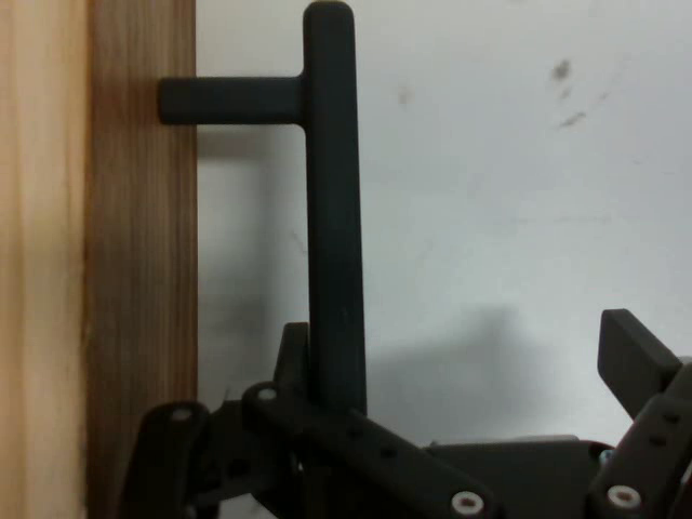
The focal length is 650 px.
1. How far does the camera sit from the spot at (576, 223)?
22 cm
2. Where along the depth axis is the drawer handle, counting from the camera?
15 cm
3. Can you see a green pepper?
no
